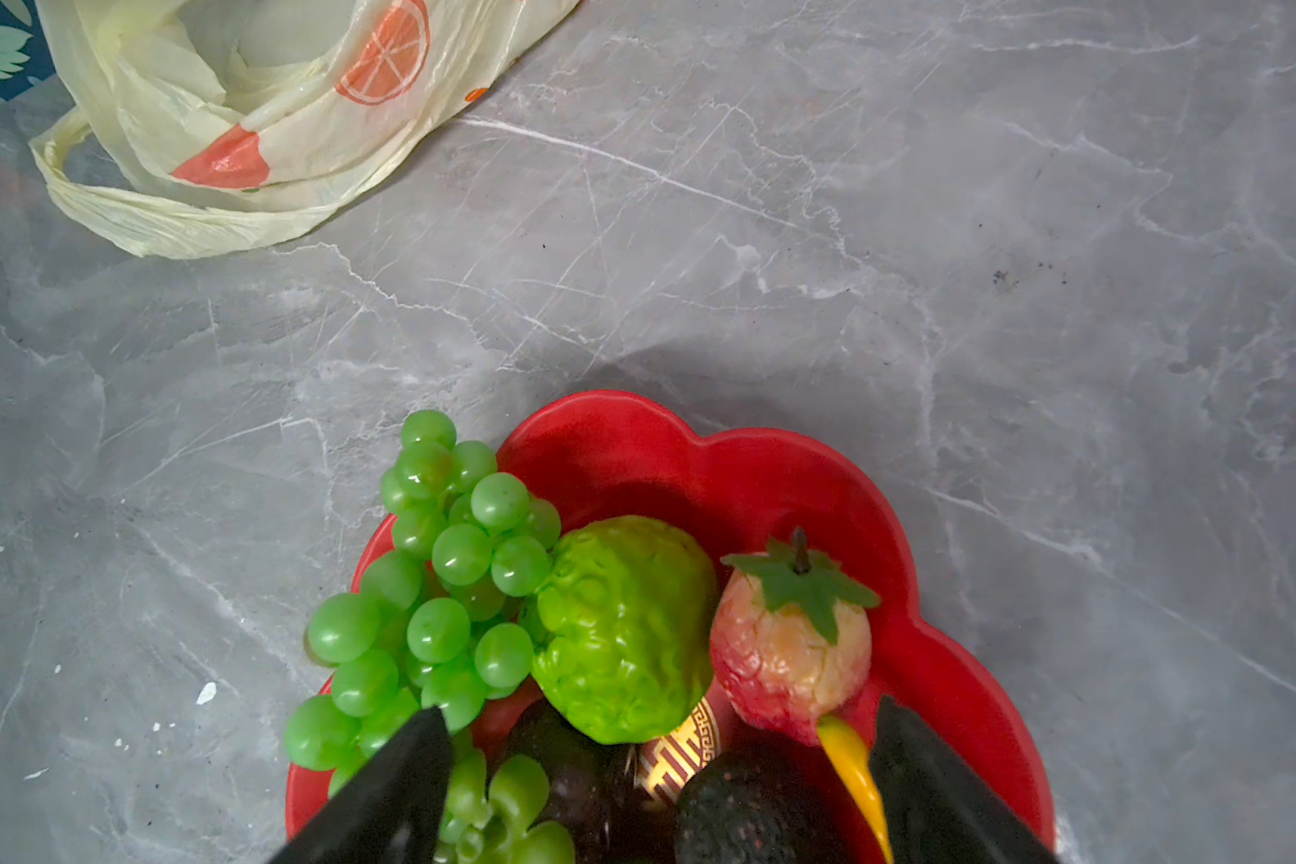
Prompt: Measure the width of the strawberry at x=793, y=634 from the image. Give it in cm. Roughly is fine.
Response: To fit around the strawberry at x=793, y=634, the fingers should spread 5 cm.

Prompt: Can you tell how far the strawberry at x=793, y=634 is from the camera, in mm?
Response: In this image, the depth of the strawberry at x=793, y=634 is roughly 158 mm.

